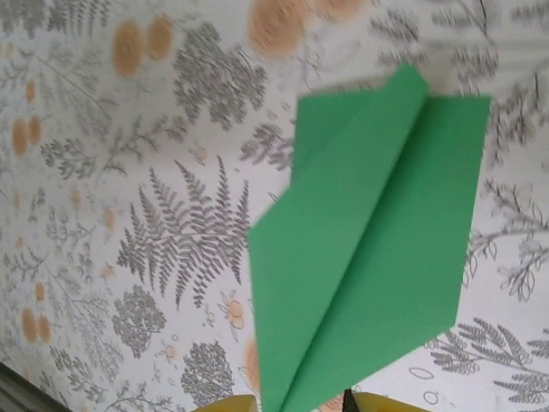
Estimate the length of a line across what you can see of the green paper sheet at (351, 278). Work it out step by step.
True size ≈ 15.1 cm
Edge pixels: (333, 395), (383, 87)
Apparent size = √((383 - 333)² + (395 - 87)²) = 312 px
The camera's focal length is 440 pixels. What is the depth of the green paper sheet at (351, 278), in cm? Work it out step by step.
Depth = focal length × true size / apparent size = 440 × 15.1 / 312 = 21.3 cm
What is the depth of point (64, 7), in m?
0.372
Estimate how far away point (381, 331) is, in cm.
20.7
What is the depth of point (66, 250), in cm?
40.7
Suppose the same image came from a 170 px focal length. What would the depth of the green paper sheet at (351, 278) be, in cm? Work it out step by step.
Depth = focal length × true size / apparent size = 170 × 15.1 / 312 = 8.2 cm
